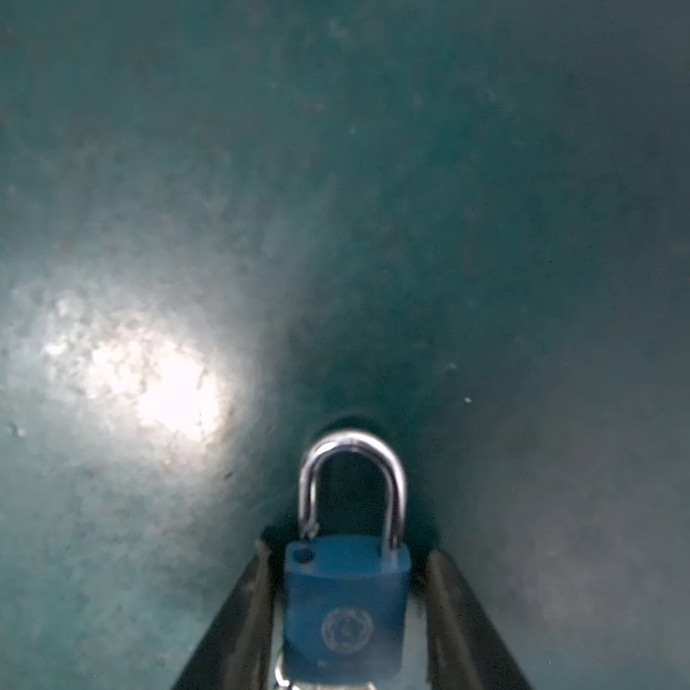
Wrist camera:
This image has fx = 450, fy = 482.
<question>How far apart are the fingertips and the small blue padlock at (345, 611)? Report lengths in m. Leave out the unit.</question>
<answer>0.010</answer>
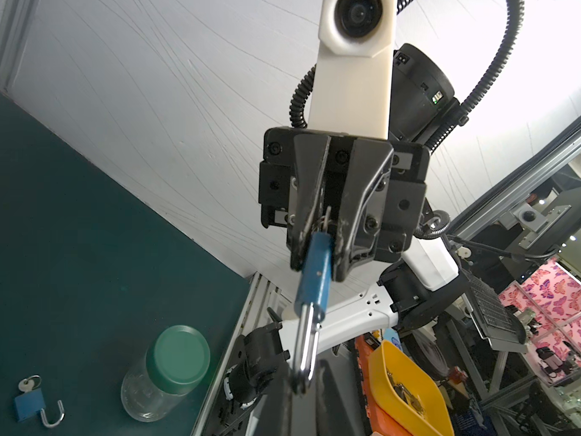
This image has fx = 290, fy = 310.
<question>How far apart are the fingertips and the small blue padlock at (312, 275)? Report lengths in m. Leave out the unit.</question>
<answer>0.032</answer>
